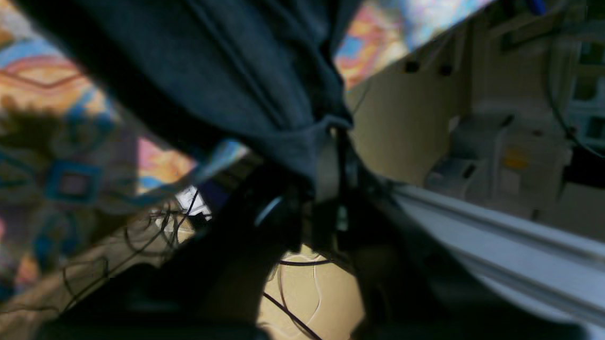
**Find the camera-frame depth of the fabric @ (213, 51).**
4.0 inches

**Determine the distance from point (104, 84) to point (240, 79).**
1.7 inches

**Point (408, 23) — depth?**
7.6 inches

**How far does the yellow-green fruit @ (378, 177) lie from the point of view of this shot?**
no yellow-green fruit in view

